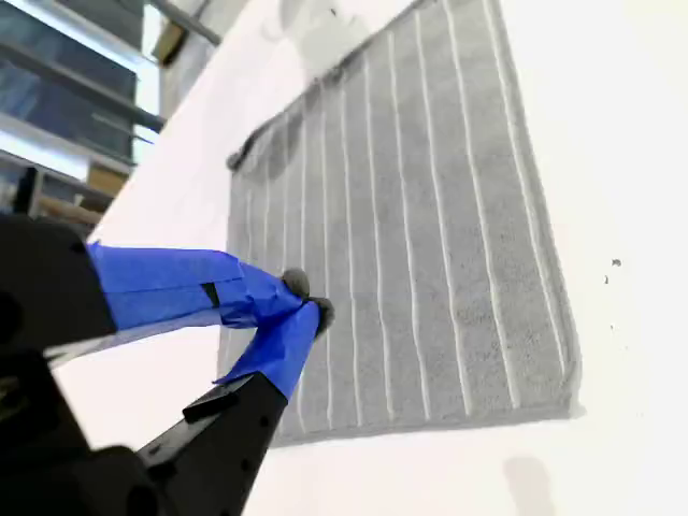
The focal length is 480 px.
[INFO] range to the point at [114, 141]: 268.5 cm
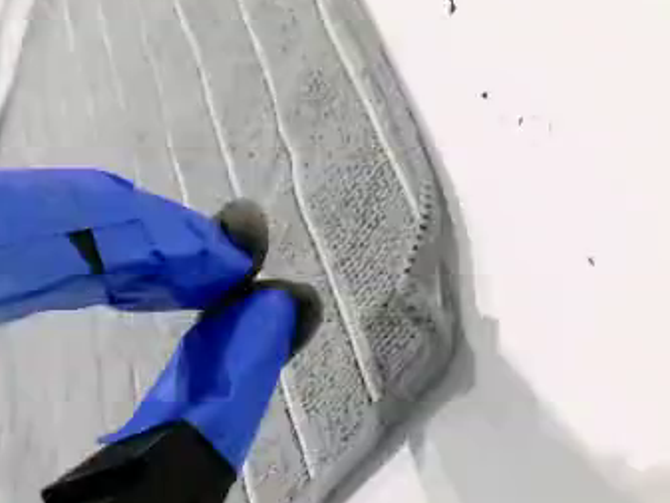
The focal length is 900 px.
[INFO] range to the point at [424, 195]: 15.8 cm
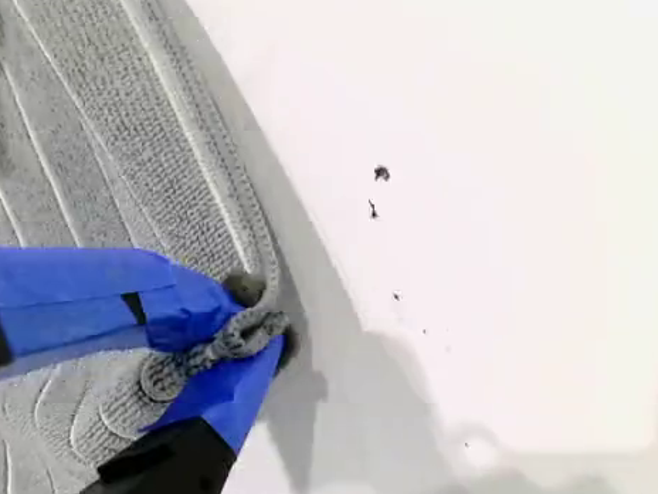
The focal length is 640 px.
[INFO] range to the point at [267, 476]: 18.5 cm
